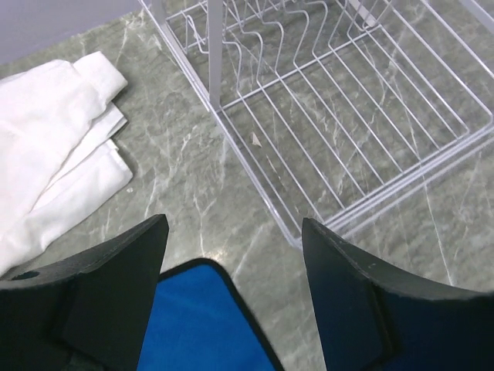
Would shoving the rack at x=345, y=102 leftward bring it closer to the middle of the picture? -> Yes
If someone looks at this photo as it is, which side, left or right, should they search for the white cloth at x=60, y=168? -> Left
